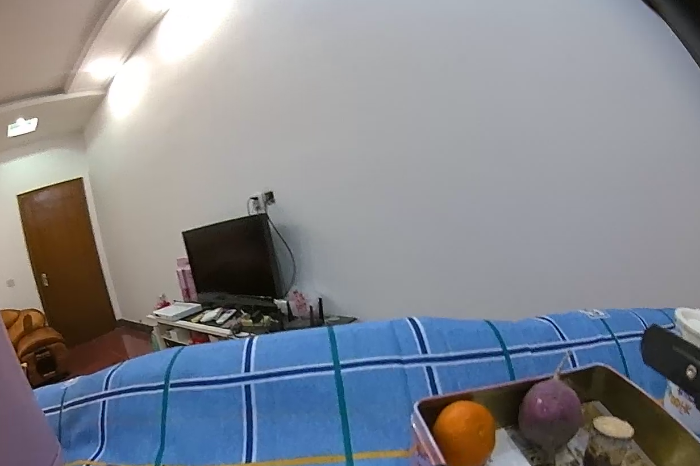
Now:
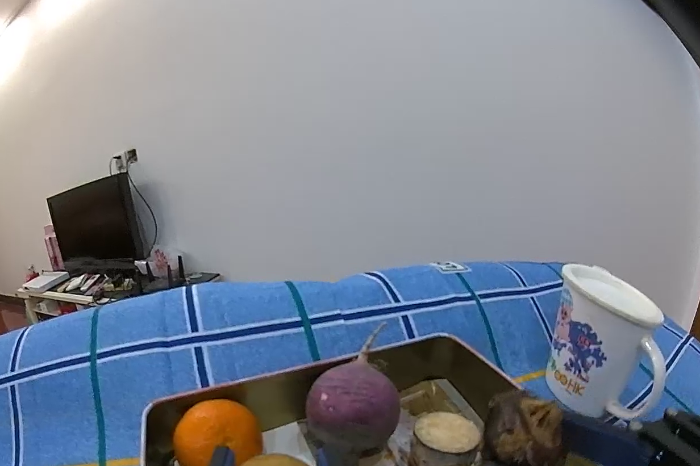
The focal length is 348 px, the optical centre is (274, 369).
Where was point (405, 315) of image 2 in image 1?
[570, 350]
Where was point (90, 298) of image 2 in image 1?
[228, 331]
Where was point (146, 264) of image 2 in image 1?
[286, 303]
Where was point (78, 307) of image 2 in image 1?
[211, 337]
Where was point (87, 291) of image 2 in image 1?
[223, 324]
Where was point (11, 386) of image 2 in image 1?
[245, 385]
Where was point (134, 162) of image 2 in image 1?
[272, 204]
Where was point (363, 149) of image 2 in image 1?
[491, 200]
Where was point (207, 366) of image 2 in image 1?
[437, 382]
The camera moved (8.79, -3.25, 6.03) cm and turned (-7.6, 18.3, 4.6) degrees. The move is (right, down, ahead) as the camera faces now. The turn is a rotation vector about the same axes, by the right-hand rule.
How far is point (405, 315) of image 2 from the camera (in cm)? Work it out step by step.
In image 1: (570, 350)
Lens distortion: too large to triangulate
Depth by eye ≈ 24.8 cm
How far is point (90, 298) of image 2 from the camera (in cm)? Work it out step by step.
In image 1: (228, 331)
Lens distortion: too large to triangulate
Depth by eye ≈ 144.7 cm
